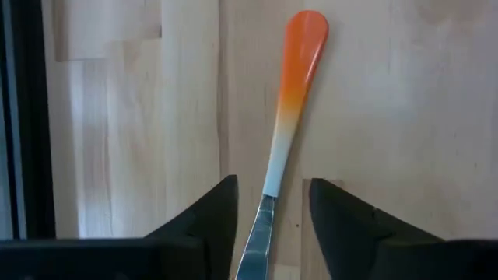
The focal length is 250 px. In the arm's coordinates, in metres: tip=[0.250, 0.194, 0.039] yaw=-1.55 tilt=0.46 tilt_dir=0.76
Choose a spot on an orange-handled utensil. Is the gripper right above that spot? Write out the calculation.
Orange-handled utensil: pixel (300, 61)
Going straight down, the gripper lands at: (289, 175)
Offset right in the picture ≈ 0.007 m
Offset up in the picture ≈ 0.062 m
Picture right, in the arm's axes = (cos(yaw), sin(yaw)) = (cos(-1.55), sin(-1.55)) = (0.021, -1.000)
Picture up, in the arm's axes = (-sin(yaw), cos(yaw)) = (1.000, 0.021)
Move = offset right × picture right + offset up × picture up = 0.007 × (0.021, -1.000) + 0.062 × (1.000, 0.021) = (0.062, -0.006) m
New position = tip + move = (0.250, 0.194) + (0.062, -0.006) = (0.312, 0.188) m
Length of the move = √(0.062² + (-0.006)²) = 0.062 m
Lined up (within 0.02 m)? 0.062 ≥ 0.02, so no
